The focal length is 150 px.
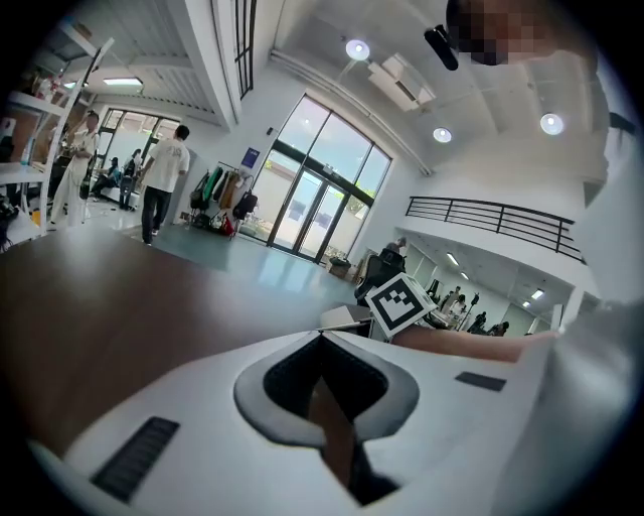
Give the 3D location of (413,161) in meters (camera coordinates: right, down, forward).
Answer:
(2.794, -2.932, 3.787)

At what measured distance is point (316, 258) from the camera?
4315 mm

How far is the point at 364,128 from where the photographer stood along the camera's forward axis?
3.309 meters

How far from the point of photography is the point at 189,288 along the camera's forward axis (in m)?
0.248

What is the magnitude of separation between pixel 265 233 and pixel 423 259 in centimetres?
504.1

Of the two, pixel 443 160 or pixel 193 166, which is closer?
pixel 193 166

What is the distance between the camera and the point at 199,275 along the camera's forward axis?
303mm

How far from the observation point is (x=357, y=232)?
4385 mm

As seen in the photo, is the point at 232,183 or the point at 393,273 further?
the point at 232,183

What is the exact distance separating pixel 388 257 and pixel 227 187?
316.1cm

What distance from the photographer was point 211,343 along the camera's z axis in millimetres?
176

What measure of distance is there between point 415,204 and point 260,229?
4423 millimetres

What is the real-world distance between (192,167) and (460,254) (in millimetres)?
6821

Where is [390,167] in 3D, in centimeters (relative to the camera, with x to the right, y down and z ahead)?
(202.0, -262.0, 383.6)

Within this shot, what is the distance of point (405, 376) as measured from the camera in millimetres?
52

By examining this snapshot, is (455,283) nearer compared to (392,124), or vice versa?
(392,124)

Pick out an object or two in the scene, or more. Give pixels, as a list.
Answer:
- glass doors [313, 202]

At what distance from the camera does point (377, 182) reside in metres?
4.060
